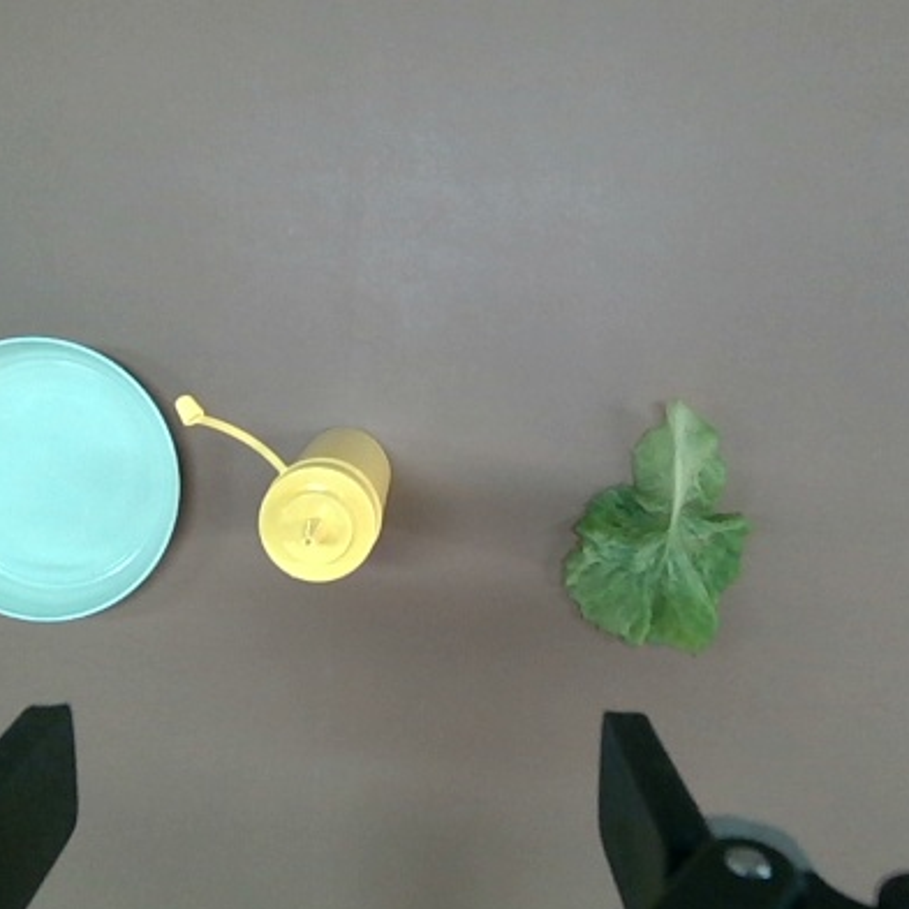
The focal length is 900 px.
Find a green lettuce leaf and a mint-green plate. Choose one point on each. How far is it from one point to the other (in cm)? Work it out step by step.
Green lettuce leaf: pixel (655, 556), depth: about 60.3 cm
Mint-green plate: pixel (38, 452), depth: about 63.0 cm
Difference across the image: about 43.3 cm
Depth difference = 63.0 - 60.3 = 2.7 cm
Total distance = sqrt(difference across the image^2 + depth difference^2) = sqrt(43.3^2 + 2.7^2) = 43.4 cm
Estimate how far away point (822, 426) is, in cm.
60.6
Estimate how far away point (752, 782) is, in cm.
63.4
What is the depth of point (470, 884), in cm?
65.3
